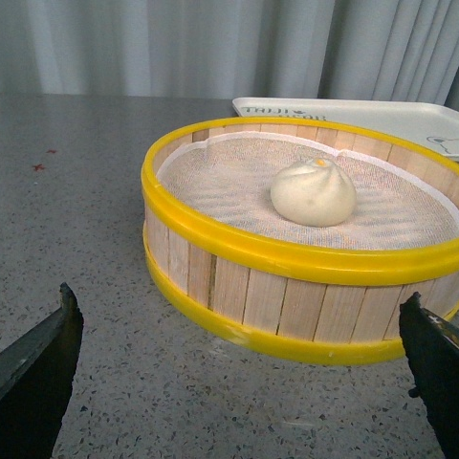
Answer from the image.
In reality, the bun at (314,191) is 0.058 metres wide.
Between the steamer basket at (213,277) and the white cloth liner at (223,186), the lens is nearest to the steamer basket.
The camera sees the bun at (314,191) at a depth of 0.249 metres.
